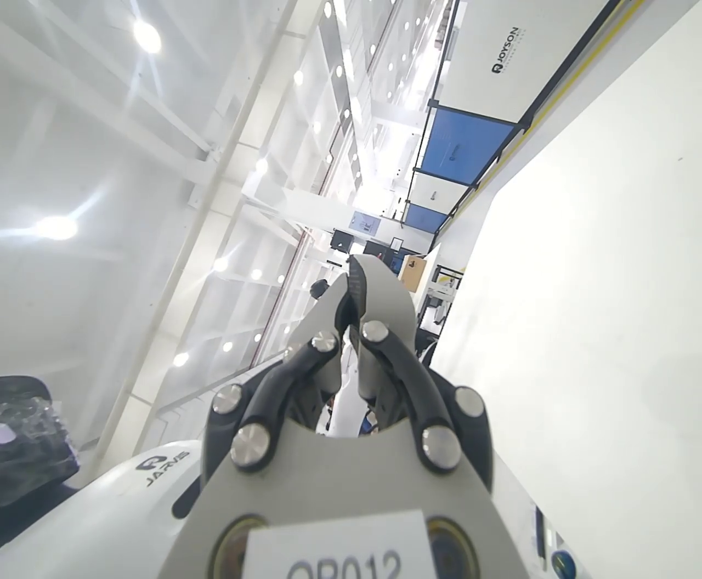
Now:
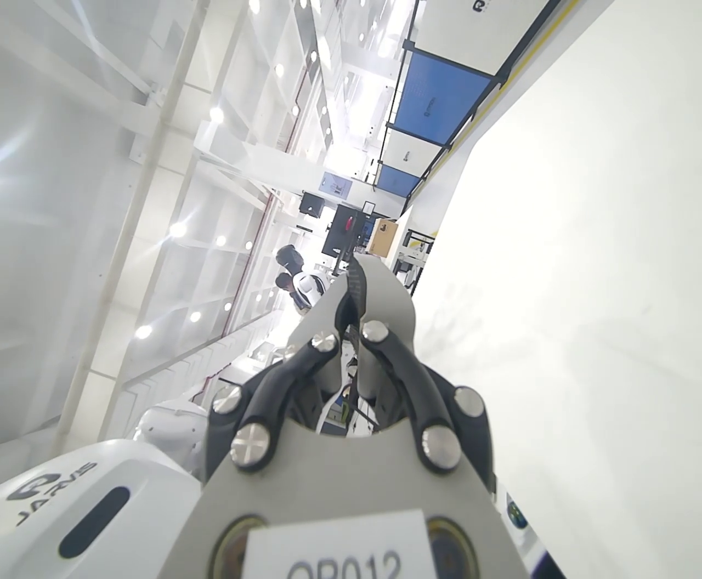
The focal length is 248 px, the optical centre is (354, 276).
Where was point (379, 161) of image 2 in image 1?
[407, 200]
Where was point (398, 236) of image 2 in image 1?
[427, 272]
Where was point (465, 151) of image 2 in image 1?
[493, 189]
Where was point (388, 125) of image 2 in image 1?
[415, 169]
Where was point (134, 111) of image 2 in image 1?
[195, 165]
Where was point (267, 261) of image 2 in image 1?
[297, 294]
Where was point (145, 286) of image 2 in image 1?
[187, 315]
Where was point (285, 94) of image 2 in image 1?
[320, 146]
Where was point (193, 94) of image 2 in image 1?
[245, 150]
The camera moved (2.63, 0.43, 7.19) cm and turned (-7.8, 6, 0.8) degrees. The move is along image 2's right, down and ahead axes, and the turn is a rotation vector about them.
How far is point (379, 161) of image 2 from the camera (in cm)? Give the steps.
Same point in image 1: (407, 200)
Lens distortion: small
Corrected for the turn = (407, 200) rotated by (7.8, -6, -0.8) degrees = (381, 162)
Shift in x = 381 - 379 = 2 px, too small to triangulate
Estimated depth ≈ 493.1 cm
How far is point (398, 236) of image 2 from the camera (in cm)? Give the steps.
Same point in image 1: (427, 272)
Lens distortion: small
Corrected for the turn = (427, 272) rotated by (7.8, -6, -0.8) degrees = (400, 238)
Shift in x = 400 - 398 = 2 px, too small to triangulate
Estimated depth ≈ 180.2 cm
